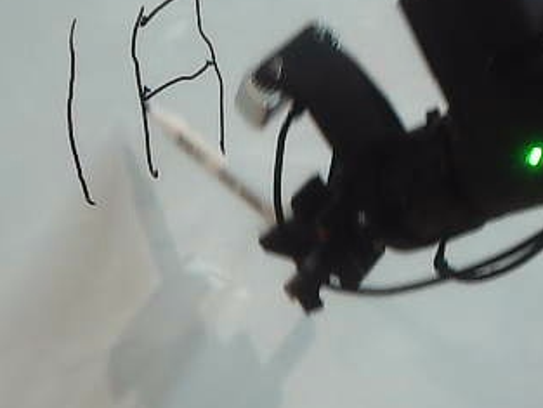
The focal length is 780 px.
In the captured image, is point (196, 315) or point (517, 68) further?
point (196, 315)

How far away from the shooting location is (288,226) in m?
0.43

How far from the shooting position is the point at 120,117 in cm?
52.3

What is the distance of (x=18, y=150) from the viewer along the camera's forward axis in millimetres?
492

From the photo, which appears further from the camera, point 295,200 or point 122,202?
point 122,202

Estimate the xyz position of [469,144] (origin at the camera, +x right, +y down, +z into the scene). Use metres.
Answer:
(0.087, -0.026, 0.359)

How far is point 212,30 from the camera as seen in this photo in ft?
1.80

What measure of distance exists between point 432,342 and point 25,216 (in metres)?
0.37

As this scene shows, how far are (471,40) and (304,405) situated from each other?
0.37 m

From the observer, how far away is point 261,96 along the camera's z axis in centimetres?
40.0

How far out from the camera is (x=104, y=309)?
534 millimetres

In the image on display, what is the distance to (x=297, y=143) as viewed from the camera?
0.59 m

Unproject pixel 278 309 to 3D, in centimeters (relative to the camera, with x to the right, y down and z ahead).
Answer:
(0.5, 8.1, 60.4)

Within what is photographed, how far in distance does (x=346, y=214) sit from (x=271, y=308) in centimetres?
21.1

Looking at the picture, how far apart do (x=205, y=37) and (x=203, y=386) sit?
0.25 m

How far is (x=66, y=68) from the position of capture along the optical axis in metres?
0.50

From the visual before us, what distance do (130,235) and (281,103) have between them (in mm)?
178

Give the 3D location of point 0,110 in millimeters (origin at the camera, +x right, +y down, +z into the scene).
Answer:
(-170, -59, 484)

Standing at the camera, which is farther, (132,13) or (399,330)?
(399,330)

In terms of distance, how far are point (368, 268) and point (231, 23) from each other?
0.740 feet

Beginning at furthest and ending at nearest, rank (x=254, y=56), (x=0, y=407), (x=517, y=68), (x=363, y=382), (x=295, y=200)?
(x=363, y=382) > (x=254, y=56) > (x=0, y=407) > (x=295, y=200) > (x=517, y=68)

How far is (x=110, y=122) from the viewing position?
0.52 metres

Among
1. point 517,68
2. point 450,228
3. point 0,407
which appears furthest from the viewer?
point 0,407
